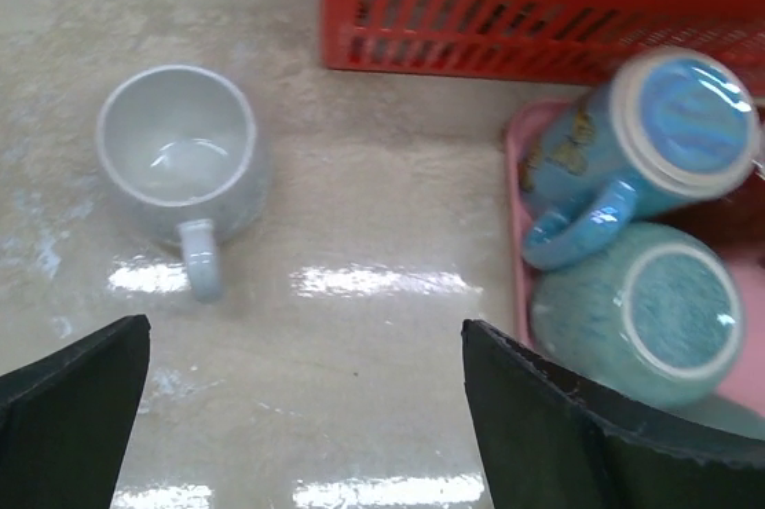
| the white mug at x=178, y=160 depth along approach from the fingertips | 0.191 meters |
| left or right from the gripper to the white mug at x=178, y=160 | left |
